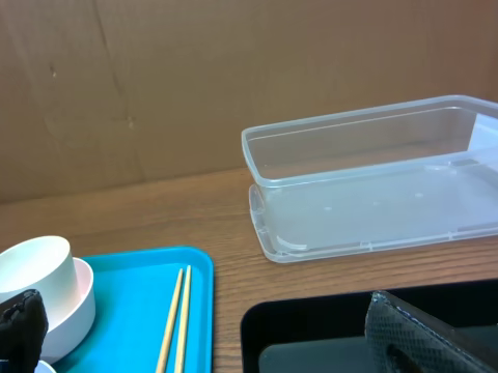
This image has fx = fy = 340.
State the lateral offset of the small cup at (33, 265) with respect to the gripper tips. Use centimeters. Just about 16 centimeters to the left.
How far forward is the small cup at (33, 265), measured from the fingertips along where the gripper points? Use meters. I'd say 0.17 meters.
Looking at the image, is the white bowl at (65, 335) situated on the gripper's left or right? Left, judging by the image.
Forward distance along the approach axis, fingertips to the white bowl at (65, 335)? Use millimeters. 142 millimeters forward.
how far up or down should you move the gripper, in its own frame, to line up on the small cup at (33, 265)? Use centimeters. The up/down offset of the small cup at (33, 265) from the tool axis, in the gripper's own frame, is 12 centimeters down.
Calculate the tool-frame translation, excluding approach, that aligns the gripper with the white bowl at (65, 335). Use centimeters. Move the gripper 12 centimeters to the left and 17 centimeters down.
